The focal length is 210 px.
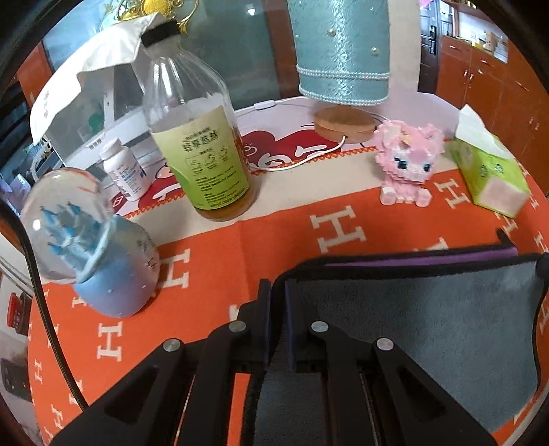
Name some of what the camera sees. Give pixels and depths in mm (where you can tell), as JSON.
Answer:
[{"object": "towel", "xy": [428, 315], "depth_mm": 121}, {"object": "teal lamp", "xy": [343, 51]}, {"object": "glass bottle", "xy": [202, 144]}, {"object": "small pill bottle", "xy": [125, 168], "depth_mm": 241}, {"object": "pink block toy", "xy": [408, 161], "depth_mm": 160}, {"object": "snow globe", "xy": [89, 254]}]

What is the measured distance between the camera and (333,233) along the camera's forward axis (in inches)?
7.53

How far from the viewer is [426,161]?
6.07 inches

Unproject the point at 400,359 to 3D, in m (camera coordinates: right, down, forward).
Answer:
(0.046, 0.046, 0.056)

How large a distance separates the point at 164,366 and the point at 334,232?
0.172 meters

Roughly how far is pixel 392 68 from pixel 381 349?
631 millimetres

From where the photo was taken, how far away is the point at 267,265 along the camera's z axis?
184 millimetres

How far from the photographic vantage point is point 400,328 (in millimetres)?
121

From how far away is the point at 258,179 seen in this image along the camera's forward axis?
0.251m

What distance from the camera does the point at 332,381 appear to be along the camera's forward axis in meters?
0.052

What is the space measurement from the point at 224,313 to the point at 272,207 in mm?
116

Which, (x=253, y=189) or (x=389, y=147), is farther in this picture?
(x=253, y=189)

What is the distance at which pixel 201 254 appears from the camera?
202 millimetres

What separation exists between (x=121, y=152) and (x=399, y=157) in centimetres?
34.3

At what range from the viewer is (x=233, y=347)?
0.232 feet

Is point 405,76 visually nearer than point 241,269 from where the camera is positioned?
No

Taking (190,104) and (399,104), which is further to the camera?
(399,104)

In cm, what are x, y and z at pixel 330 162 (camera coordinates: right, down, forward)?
(7.3, -8.8, 25.0)
